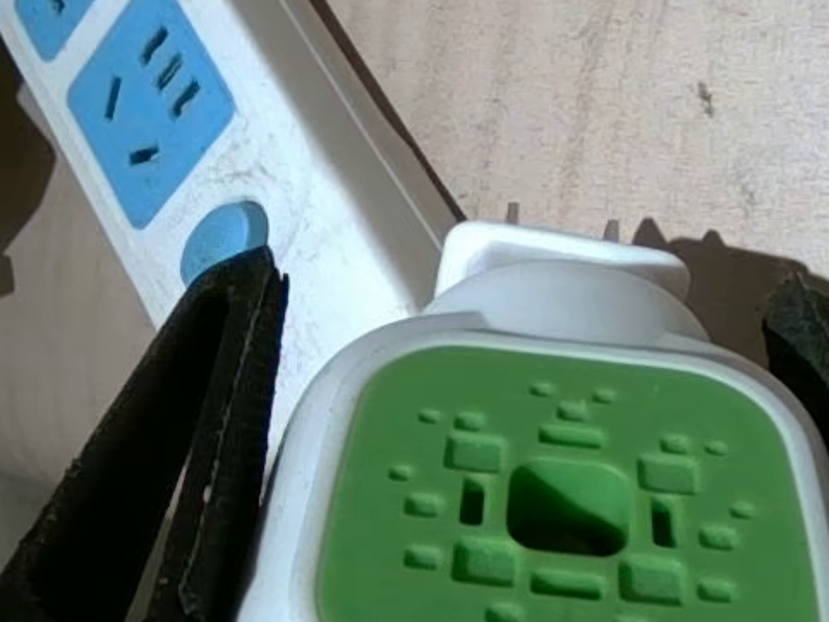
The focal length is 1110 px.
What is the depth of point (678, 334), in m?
0.10
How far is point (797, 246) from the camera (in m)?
0.16
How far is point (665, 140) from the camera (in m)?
0.17
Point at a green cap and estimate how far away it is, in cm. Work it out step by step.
Pixel: (563, 538)
Endpoints: (329, 514), (811, 560)
Size in pixels = sqrt((811 - 329)^2 + (560 - 514)^2) = 484 px
True size ≈ 3.5 cm
Depth = focal length * true size / size in pixels = 1110 * 3.5 / 484 = 8.0 cm
